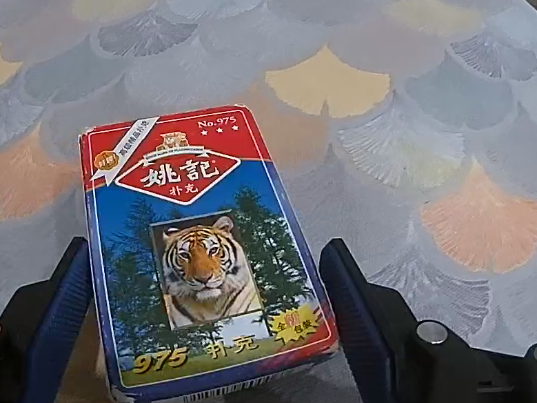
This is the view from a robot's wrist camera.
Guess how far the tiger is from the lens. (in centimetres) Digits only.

10

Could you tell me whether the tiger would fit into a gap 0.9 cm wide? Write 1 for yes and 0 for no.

0

